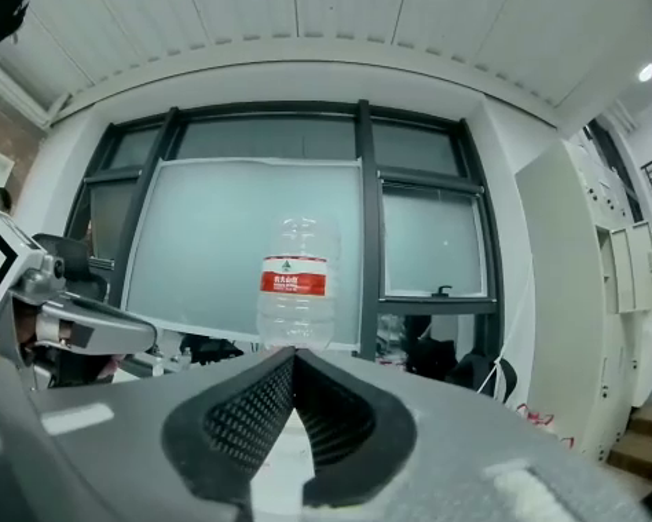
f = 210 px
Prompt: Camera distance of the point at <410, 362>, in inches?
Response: 49.9in.

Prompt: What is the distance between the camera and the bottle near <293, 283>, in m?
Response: 0.523m.

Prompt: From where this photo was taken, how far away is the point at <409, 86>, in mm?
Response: 1227mm.

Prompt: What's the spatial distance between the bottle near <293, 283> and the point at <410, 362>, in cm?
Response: 115.1cm.

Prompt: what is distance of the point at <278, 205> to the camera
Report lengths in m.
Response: 1.247m.

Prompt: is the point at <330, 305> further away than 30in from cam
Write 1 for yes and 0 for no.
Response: 0

